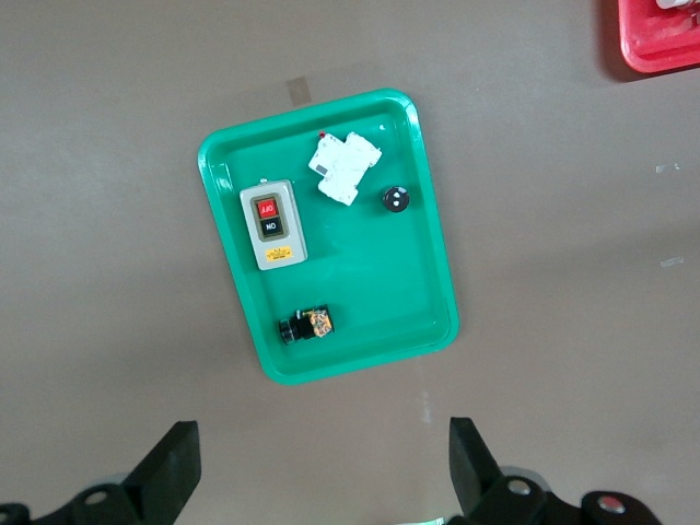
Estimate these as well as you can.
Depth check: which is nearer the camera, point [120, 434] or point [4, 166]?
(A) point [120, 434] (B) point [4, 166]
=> B
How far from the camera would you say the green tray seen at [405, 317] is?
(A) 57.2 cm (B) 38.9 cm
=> A
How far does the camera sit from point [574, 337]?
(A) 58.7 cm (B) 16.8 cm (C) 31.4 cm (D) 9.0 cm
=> A
